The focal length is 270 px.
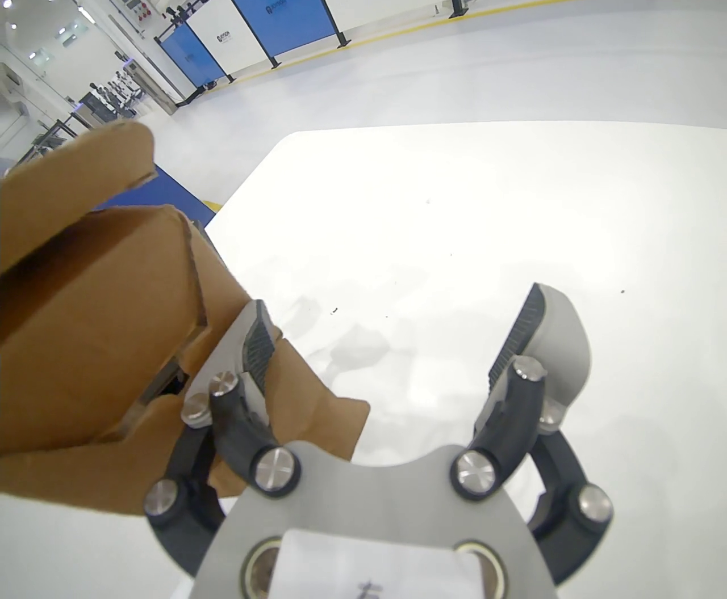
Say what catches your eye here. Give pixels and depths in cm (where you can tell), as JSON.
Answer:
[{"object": "bare table", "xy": [454, 199], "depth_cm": 38.5}, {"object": "carton", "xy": [97, 318]}]

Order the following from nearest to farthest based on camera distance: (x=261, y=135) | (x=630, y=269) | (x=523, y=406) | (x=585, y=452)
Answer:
(x=523, y=406) < (x=585, y=452) < (x=630, y=269) < (x=261, y=135)

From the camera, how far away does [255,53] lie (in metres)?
3.76

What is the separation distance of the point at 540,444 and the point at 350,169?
53.2cm

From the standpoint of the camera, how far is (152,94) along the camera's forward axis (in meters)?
4.10

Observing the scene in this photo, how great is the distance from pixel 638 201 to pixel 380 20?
377.2cm

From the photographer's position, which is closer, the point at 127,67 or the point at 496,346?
the point at 496,346

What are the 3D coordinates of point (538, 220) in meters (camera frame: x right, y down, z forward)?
(0.197, -0.079, 0.319)

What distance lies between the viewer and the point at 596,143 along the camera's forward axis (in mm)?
343

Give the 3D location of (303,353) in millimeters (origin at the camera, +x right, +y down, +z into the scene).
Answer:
(-88, 85, 351)

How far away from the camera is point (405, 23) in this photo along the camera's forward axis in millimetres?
2688

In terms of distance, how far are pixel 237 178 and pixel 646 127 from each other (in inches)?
105.30

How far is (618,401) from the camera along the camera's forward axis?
212 millimetres

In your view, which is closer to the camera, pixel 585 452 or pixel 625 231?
pixel 585 452

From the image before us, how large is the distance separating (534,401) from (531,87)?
202.6cm

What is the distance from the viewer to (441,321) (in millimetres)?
303

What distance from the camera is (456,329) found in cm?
29.2

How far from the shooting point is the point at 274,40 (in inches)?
136.99
